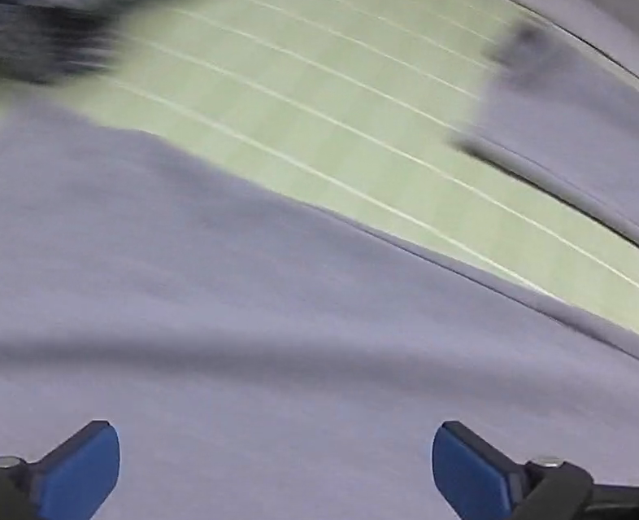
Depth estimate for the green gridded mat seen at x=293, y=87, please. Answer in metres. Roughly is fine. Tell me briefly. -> The green gridded mat seen at x=293, y=87 lies at roughly 0.38 metres from the camera.
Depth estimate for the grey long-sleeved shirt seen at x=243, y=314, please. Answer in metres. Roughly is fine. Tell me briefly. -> The grey long-sleeved shirt seen at x=243, y=314 lies at roughly 0.28 metres from the camera.
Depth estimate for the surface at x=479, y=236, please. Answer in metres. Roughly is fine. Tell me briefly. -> The surface at x=479, y=236 lies at roughly 0.34 metres from the camera.
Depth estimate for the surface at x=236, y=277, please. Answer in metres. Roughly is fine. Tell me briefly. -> The surface at x=236, y=277 lies at roughly 0.29 metres from the camera.
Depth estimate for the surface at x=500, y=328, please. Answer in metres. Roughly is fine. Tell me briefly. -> The surface at x=500, y=328 lies at roughly 0.30 metres from the camera.
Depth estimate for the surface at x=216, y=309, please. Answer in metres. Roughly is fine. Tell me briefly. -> The surface at x=216, y=309 lies at roughly 0.27 metres from the camera.
